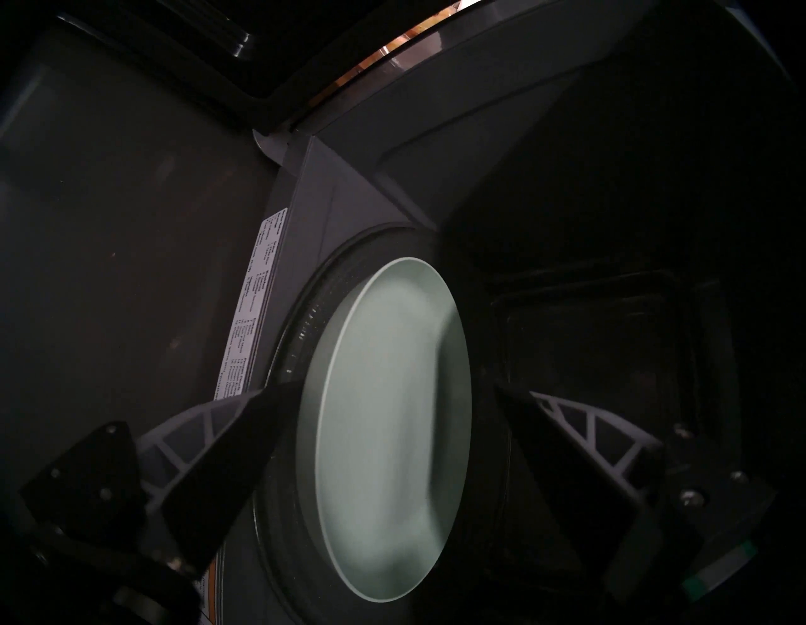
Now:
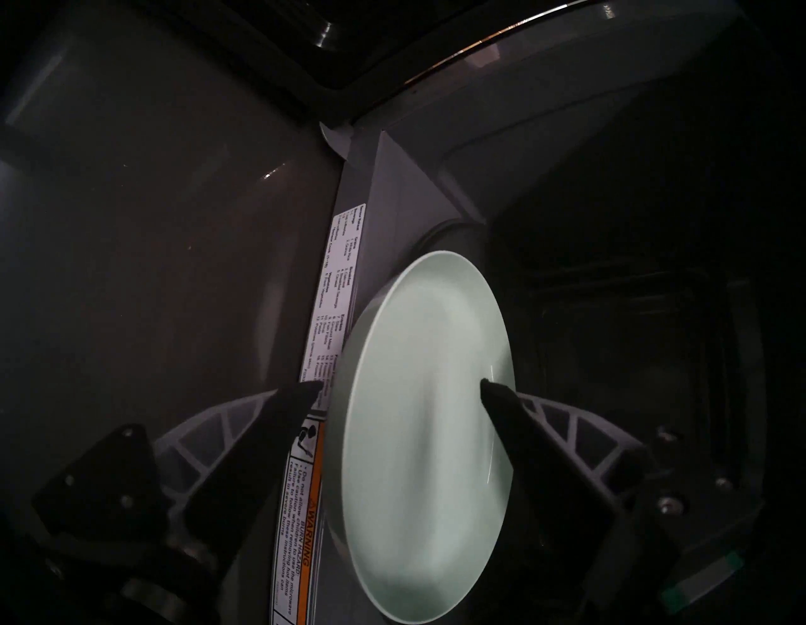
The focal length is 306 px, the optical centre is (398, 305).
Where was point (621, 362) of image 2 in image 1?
[587, 367]
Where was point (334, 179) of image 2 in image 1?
[269, 184]
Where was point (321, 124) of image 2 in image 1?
[255, 131]
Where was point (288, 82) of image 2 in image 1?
[218, 92]
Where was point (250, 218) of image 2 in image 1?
[174, 224]
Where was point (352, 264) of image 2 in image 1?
[268, 268]
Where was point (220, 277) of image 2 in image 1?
[141, 282]
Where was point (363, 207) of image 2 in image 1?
[285, 211]
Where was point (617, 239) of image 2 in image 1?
[575, 241]
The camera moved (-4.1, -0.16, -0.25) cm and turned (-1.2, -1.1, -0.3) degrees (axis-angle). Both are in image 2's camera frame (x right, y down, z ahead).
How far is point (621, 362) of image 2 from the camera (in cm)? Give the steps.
In image 1: (587, 367)
Lens distortion: too large to triangulate
Estimated depth ≈ 34.5 cm
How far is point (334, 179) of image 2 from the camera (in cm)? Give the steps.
In image 1: (269, 184)
Lens distortion: small
With the camera's turn undone = (269, 184) rotated by (1.2, 1.1, 0.3) degrees = (275, 177)
Parallax in x = 275 - 334 = -59 px
Pixels from centre = 275 - 398 = -123 px
Depth = (focal length × move right - pixels from centre × move ahead) / parallax = (306 × (-4.1) - (-123) × (-0.25)) / (-59) = (-1254.6 - 30.75) / (-59) = -1285.35 / (-59) = 21.8 cm
